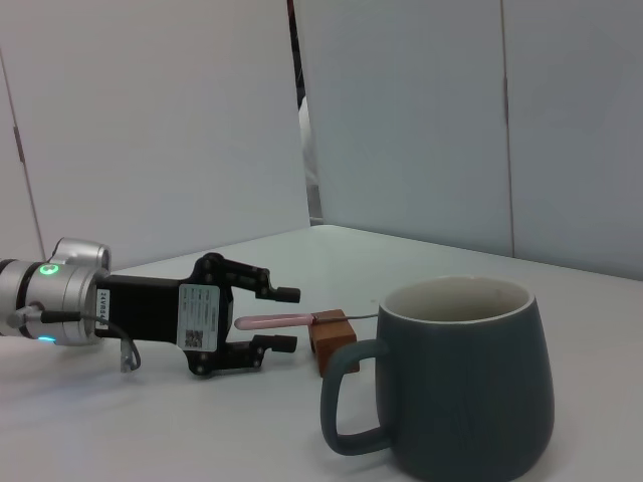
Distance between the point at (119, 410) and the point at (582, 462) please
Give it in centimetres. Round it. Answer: 30
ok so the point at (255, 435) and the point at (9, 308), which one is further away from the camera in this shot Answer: point at (9, 308)
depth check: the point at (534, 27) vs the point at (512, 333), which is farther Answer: point at (534, 27)
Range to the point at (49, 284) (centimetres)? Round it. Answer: 44
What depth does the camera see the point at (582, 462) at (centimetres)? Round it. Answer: 31
